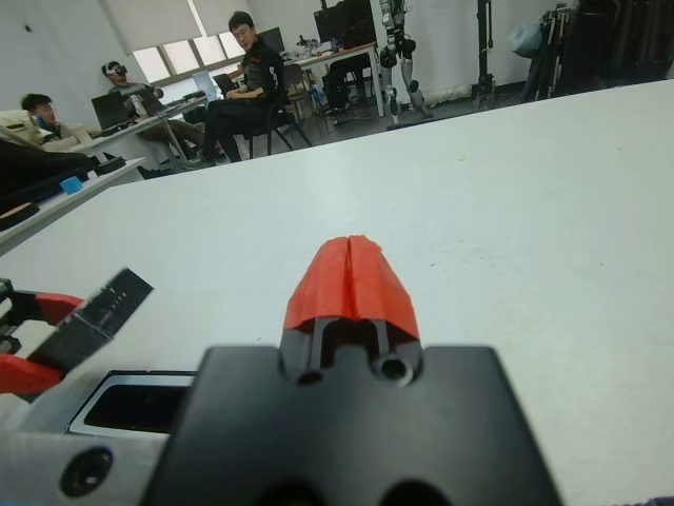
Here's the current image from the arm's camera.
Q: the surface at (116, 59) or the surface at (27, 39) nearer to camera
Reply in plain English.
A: It looks like the surface at (27, 39) is nearer.
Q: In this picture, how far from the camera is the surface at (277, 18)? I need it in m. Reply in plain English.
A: I'd estimate 3.50 m.
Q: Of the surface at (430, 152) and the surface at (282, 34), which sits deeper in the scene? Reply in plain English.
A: The surface at (282, 34) is more distant.
